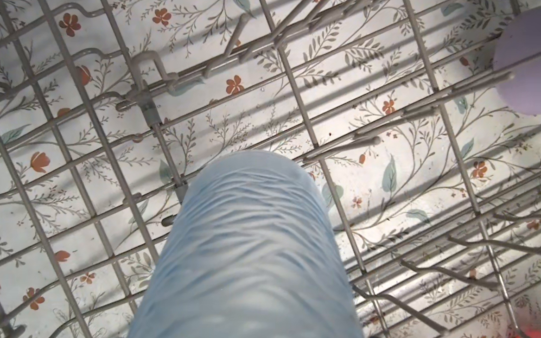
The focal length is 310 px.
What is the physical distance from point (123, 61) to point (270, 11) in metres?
0.131

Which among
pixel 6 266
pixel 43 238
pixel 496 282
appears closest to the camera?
pixel 43 238

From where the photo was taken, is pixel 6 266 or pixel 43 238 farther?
pixel 6 266

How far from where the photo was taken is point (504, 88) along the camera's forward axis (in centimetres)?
26.5

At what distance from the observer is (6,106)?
23.4cm

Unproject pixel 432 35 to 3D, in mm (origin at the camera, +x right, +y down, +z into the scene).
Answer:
(148, -115, 305)

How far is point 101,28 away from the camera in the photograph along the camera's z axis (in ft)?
0.813

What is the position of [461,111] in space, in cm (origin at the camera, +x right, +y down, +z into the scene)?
(17.8, -5.1, 31.2)

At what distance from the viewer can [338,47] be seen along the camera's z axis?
11.29 inches

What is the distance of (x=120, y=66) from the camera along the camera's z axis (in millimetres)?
250

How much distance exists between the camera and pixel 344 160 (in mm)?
289

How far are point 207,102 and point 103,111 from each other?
0.086 metres

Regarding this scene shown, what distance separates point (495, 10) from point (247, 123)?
25.8 cm

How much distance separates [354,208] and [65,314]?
0.867ft

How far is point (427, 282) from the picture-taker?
1.005ft

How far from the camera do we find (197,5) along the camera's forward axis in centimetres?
26.2

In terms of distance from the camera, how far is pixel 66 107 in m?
0.243

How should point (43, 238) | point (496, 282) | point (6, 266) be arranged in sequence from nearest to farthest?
point (43, 238) < point (6, 266) < point (496, 282)

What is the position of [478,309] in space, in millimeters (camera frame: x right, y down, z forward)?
(199, 128, 317)

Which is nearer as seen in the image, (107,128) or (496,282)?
(107,128)

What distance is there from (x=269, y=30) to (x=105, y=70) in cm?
14.2

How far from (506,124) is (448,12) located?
0.115m
